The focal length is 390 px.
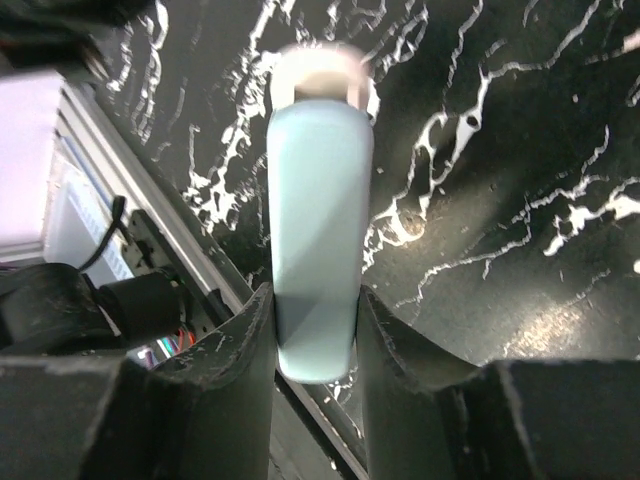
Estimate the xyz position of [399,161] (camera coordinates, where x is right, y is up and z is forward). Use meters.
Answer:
(0.043, 0.047, 0.222)

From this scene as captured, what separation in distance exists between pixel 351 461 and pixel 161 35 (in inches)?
15.09

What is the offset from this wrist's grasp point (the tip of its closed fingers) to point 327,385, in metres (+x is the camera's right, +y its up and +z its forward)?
(0.004, -0.083, 0.136)

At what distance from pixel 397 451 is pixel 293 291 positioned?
0.206 feet

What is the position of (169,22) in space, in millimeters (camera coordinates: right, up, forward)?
(-131, 187, 328)

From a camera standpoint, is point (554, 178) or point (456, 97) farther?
point (456, 97)

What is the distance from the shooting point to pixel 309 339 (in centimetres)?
13.6

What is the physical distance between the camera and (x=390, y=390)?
80 millimetres

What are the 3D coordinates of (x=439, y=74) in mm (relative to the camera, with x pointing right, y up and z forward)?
(59, 87, 200)

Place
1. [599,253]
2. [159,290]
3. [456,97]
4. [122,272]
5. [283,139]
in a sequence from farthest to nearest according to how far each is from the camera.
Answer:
[122,272]
[159,290]
[456,97]
[599,253]
[283,139]

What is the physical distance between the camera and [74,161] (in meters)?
0.482

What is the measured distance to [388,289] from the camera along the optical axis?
9.45 inches

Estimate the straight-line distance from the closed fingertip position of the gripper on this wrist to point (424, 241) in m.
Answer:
0.095

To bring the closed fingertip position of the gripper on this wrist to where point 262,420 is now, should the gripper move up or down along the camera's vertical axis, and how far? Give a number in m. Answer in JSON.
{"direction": "down", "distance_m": 0.029}

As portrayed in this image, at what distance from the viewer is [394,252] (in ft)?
0.766

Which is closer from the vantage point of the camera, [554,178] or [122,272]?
[554,178]

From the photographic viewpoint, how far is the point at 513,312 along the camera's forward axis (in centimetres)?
19.7

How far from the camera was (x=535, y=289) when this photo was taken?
0.620 ft

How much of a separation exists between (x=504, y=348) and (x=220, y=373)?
0.582 ft

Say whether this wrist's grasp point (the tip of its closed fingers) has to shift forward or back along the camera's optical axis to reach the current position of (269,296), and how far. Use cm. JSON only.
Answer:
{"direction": "back", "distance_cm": 2.1}

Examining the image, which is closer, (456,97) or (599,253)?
(599,253)

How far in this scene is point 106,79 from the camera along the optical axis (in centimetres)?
40.6

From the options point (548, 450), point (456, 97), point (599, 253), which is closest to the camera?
point (548, 450)

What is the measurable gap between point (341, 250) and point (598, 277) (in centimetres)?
12.8

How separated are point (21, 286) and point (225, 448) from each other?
289 mm

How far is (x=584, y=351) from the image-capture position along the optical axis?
18.0cm

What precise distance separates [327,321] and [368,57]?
162mm
